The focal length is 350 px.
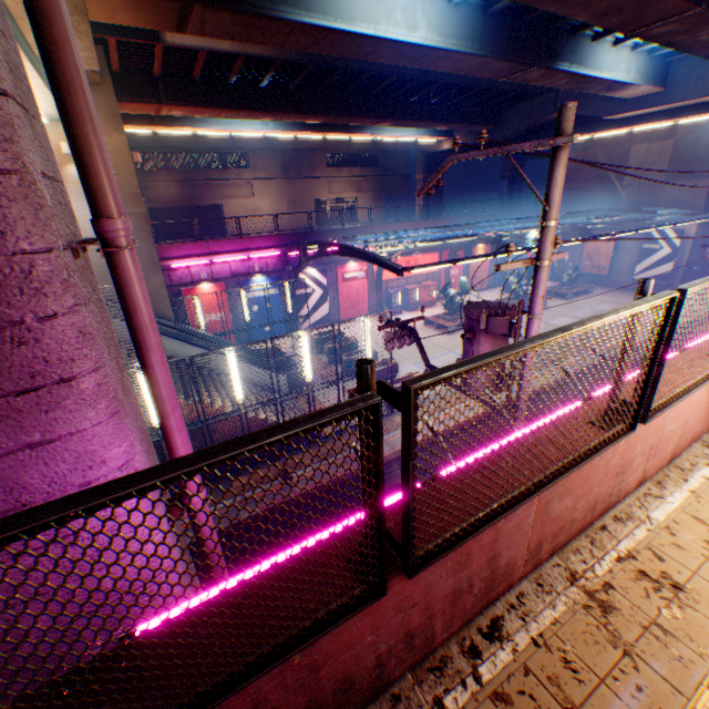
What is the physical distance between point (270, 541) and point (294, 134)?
2784 cm

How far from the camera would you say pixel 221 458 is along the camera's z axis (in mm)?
1110

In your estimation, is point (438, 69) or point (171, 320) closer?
point (438, 69)

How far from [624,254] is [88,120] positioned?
4105 cm

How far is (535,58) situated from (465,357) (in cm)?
1629

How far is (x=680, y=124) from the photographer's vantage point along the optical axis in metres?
27.3

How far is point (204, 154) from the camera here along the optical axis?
126 feet

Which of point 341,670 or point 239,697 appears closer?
point 239,697

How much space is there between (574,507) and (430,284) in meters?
28.9

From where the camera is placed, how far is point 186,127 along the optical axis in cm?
2319

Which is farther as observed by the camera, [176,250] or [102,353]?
[176,250]

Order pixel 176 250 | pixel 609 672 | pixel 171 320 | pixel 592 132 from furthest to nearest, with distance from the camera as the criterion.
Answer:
pixel 592 132 → pixel 176 250 → pixel 171 320 → pixel 609 672

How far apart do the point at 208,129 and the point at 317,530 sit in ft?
84.1

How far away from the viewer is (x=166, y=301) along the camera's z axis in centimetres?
1786

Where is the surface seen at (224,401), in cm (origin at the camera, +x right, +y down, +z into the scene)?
(-438, 159, 1194)

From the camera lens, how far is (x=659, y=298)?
237 centimetres

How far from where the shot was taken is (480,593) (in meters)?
2.60

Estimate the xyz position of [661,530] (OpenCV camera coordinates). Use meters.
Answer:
(2.88, 1.64, 3.32)

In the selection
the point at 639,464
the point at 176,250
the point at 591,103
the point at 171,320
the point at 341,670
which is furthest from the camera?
the point at 591,103

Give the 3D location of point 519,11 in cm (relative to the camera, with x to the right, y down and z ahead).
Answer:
(643, -1340, 1385)

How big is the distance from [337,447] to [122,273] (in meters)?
12.4

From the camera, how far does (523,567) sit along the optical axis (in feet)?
9.40

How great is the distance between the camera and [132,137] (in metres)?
34.2
